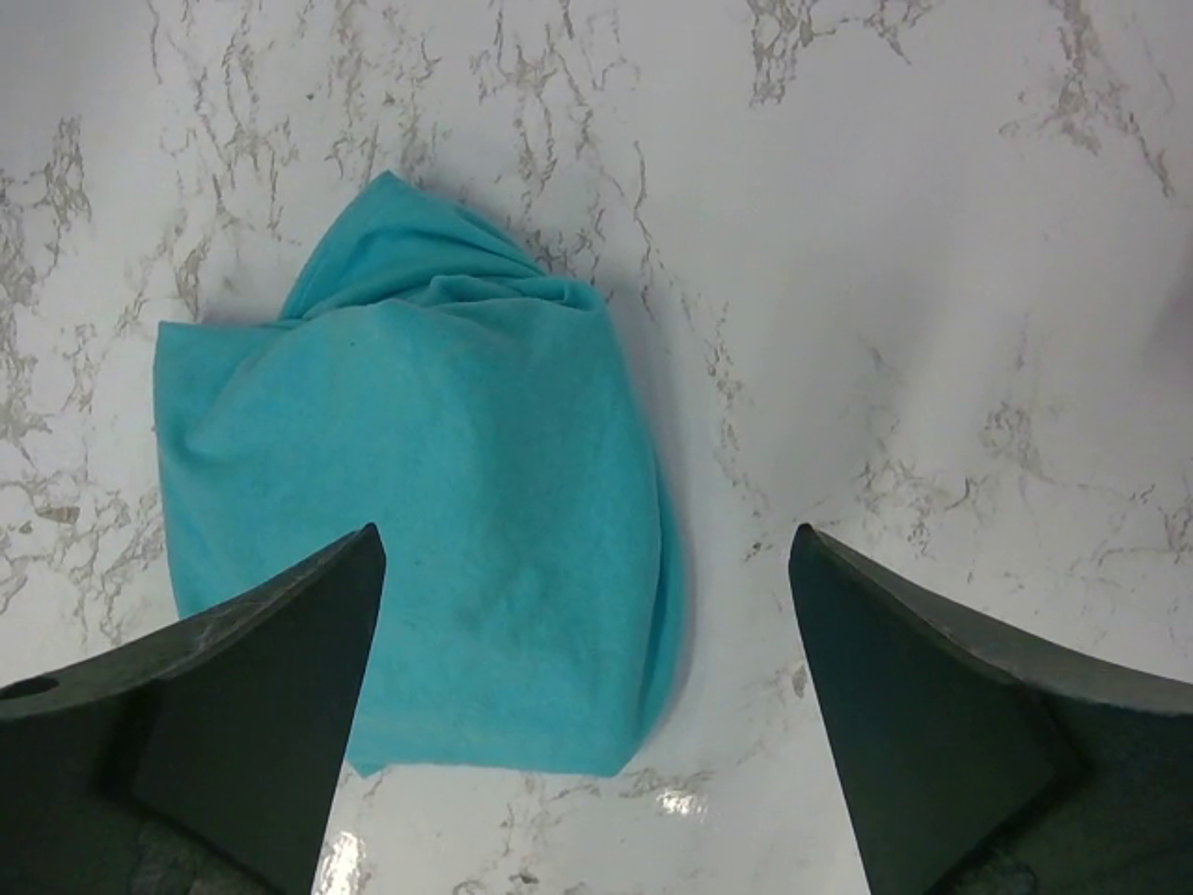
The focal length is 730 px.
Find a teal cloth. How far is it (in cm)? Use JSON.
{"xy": [433, 392], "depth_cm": 23.4}
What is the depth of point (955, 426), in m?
0.268
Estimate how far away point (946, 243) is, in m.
0.264
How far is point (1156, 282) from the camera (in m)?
0.251
